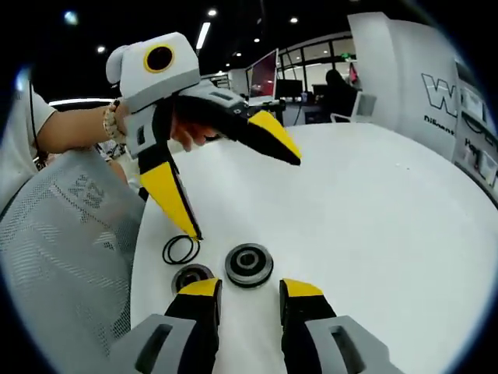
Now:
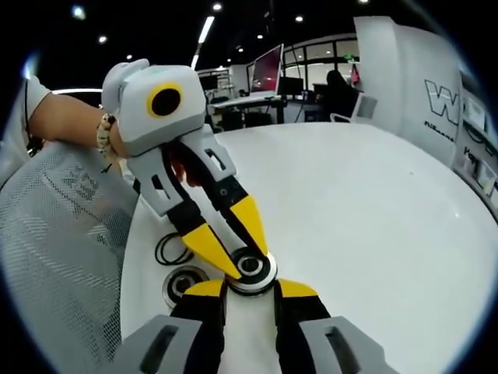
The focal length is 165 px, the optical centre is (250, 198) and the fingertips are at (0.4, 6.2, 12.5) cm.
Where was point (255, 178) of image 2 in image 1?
[256, 180]
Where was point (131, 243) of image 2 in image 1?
[140, 246]
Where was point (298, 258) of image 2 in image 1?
[296, 255]
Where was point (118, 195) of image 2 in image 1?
[125, 203]
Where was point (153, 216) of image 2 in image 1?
[161, 220]
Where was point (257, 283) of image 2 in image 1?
[254, 275]
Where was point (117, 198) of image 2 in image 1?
[123, 205]
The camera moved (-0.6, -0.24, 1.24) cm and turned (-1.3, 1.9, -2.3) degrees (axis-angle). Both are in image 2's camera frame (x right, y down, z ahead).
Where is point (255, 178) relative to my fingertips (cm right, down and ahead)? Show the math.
In image 1: (256, 180)
Lens distortion: small
Without the rotation = (256, 180) rotated by (1.3, -1.9, 2.3) degrees = (251, 176)
Shift in x = 251 - 255 = -4 px, too small to triangulate
Estimated depth ≈ 26.2 cm
Right of the camera = (x - centre x) * depth / focal length = (255 - 250) * 26.2 / 165 = 0.8 cm
Down from the camera = (y - centre y) * depth / focal length = (178 - 198) * 26.2 / 165 = -3.2 cm
Offset = (right, down, depth) - fingertips = (0.8, -3.2, 26.2) - (0.4, 6.2, 12.5) = (0.4, -9.4, 13.7) cm
If I closed now, would that point be between the fingertips? no
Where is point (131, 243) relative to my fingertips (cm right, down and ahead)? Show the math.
In image 1: (140, 246)
Lens distortion: too large to triangulate
Estimated depth ≈ 16.3 cm
Right of the camera ≈ -15.1 cm
Down from the camera ≈ 5.7 cm
Offset = (right, down, depth) - fingertips = (-15.1, 5.7, 16.3) - (0.4, 6.2, 12.5) = (-15.5, -0.5, 3.8) cm
If I closed now, would that point be between the fingertips? no
